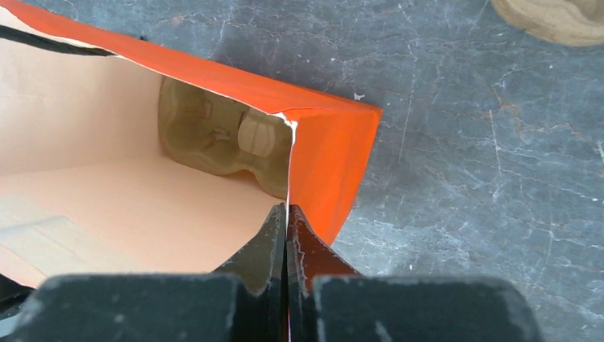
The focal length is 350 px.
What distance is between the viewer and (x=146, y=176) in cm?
31.2

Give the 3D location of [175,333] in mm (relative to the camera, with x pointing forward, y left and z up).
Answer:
(30, 11, -14)

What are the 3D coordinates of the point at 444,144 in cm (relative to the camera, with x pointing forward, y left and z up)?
(34.4, -13.7, 2.6)

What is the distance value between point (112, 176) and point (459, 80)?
32.5 cm

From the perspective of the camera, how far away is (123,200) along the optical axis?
0.270 metres

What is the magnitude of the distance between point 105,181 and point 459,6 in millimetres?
348

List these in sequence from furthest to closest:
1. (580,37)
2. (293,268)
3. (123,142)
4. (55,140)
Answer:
1. (123,142)
2. (55,140)
3. (580,37)
4. (293,268)

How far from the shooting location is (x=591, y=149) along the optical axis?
1.021 ft

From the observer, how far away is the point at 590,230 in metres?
0.320

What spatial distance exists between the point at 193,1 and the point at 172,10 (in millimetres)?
29

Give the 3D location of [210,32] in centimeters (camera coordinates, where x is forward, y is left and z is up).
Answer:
(39.6, 10.4, 15.7)

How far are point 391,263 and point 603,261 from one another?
184 millimetres

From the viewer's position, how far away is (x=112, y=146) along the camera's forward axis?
1.019 ft

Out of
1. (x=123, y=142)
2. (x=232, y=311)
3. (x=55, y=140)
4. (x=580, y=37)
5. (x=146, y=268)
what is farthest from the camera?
(x=123, y=142)

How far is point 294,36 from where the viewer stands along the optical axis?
370 mm

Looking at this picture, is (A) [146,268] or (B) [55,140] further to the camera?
(B) [55,140]

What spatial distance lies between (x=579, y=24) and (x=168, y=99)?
33.7 centimetres

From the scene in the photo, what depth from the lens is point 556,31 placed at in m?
0.251

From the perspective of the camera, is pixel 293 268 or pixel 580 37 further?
pixel 580 37

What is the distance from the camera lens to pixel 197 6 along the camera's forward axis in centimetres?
39.7

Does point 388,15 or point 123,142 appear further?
point 388,15

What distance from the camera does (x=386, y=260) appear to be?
0.376 meters

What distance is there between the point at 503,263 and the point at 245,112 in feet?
0.956
